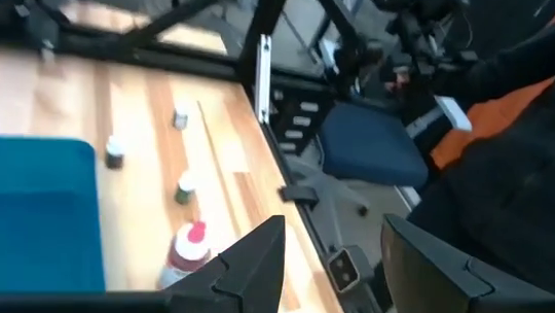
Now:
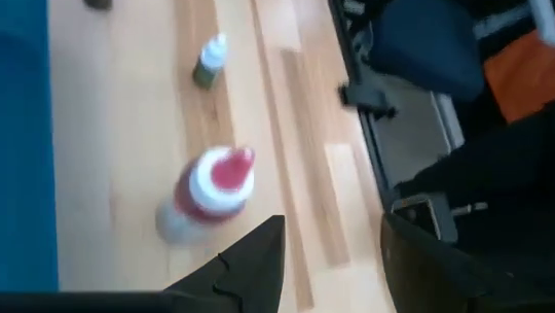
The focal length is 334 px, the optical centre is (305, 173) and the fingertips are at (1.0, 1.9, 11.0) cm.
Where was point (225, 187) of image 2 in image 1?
[195, 243]
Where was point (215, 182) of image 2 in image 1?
[190, 240]
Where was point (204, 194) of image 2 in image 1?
[184, 249]
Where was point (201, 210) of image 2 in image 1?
[183, 260]
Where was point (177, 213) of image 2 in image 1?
[168, 270]
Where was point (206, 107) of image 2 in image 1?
[185, 217]
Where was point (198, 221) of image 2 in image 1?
[182, 270]
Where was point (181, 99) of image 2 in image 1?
[168, 213]
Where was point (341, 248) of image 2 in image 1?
[294, 298]
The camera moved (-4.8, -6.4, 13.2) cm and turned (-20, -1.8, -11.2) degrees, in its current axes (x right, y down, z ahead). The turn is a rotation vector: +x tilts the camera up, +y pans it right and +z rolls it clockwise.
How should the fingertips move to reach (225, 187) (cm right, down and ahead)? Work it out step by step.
Match in image 1: (195, 243)
Lens distortion: small
Without the rotation = (195, 243) rotated by (20, 1.8, 11.2) degrees = (207, 104)
Shift in y = 104 − 187 = -83 px
Pixels from centre = 104 − 173 = -69 px
Depth = (focal length × move down − pixels from centre × move ahead) ÷ shift = (334 × (-6.4) − (-69) × 13.2) ÷ (-83) = (-2137.6 − (-910.8)) ÷ (-83) = -1226.8 ÷ (-83) = 14.8 cm
Right of the camera = (x − centre x) × depth ÷ focal length = (225 − 305) × 14.8 ÷ 334 = -3.5 cm
Down from the camera = (y − centre y) × depth ÷ focal length = (187 − 173) × 14.8 ÷ 334 = 0.6 cm
Offset = (right, down, depth) − fingertips = (-3.5, 0.6, 14.8) − (1.0, 1.9, 11.0) = (-4.5, -1.3, 3.8) cm
If I closed now, would that point be between the fingertips? no
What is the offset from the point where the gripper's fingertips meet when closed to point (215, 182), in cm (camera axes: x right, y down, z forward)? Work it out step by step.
Match in image 1: (190, 240)
Lens distortion: small
Without the rotation = (190, 240) rotated by (20, 1.8, 11.2) degrees = (202, 100)
Shift in y = 100 − 182 = -82 px
Pixels from centre = 100 − 173 = -73 px
Depth = (focal length × move down − pixels from centre × move ahead) ÷ shift = (334 × (-6.4) − (-73) × 13.2) ÷ (-82) = (-2137.6 − (-963.6)) ÷ (-82) = -1174 ÷ (-82) = 14.3 cm
Right of the camera = (x − centre x) × depth ÷ focal length = (215 − 305) × 14.3 ÷ 334 = -3.9 cm
Down from the camera = (y − centre y) × depth ÷ focal length = (182 − 173) × 14.3 ÷ 334 = 0.4 cm
Offset = (right, down, depth) − fingertips = (-3.9, 0.4, 14.3) − (1.0, 1.9, 11.0) = (-4.9, -1.5, 3.3) cm
If I closed now, would that point be between the fingertips? no
